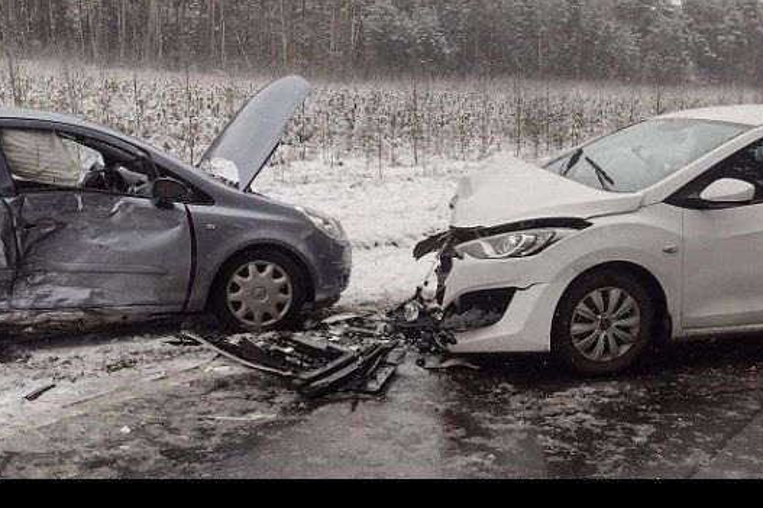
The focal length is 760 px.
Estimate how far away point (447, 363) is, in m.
4.75
